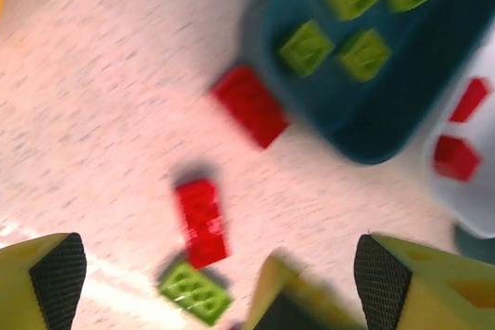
Would a ruler show the small green brick at x=203, y=298 as wider than 0.07 meters?
no
